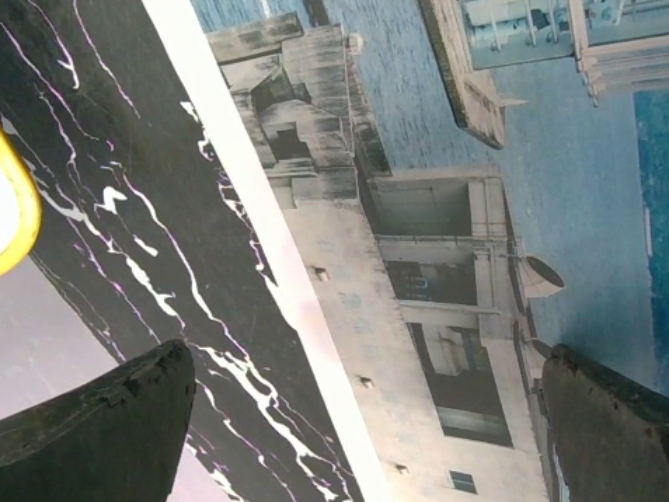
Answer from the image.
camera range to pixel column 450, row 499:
20.6 cm.
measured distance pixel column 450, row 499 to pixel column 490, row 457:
3.6 cm.
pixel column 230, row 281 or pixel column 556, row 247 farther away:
Pixel column 230, row 281.
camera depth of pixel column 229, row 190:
18.2 cm.
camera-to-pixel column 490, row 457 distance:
18.0 cm.
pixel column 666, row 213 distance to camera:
10.9 cm.
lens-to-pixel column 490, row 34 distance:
10.8 cm.
